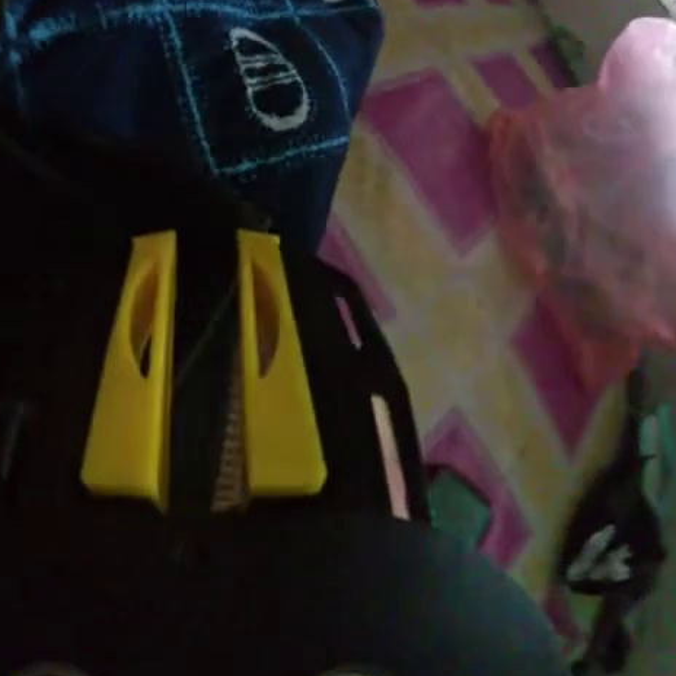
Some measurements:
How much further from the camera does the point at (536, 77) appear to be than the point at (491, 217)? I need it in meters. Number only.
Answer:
0.182
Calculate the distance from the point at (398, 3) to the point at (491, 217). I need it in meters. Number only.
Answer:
0.297
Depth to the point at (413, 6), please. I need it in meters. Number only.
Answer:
0.437
